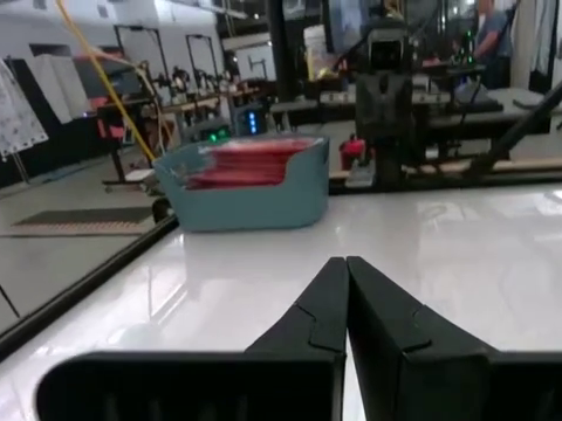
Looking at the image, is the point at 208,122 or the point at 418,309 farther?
the point at 208,122

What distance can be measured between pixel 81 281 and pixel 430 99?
50.1cm

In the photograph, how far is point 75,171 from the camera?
5765mm

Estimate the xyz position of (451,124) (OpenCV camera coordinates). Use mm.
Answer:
(432, -218, 928)

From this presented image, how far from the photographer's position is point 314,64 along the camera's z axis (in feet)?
4.27

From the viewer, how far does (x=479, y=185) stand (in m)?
0.62

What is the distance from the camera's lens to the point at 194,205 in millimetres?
598

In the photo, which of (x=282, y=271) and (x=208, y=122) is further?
(x=208, y=122)

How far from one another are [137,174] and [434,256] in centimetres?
500.3

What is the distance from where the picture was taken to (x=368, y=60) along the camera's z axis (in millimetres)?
508

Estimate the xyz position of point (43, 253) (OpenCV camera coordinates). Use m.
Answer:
(-1.829, 0.332, 3.081)

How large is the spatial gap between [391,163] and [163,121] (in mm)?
4790

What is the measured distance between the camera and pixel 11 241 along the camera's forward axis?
344.2 centimetres

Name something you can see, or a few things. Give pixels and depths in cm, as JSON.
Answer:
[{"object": "blue bin", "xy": [252, 209], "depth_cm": 57.6}]

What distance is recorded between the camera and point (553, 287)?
13.46 inches

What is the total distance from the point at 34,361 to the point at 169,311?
12.5cm

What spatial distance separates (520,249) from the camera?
41.6 centimetres

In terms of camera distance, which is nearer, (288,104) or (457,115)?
(457,115)
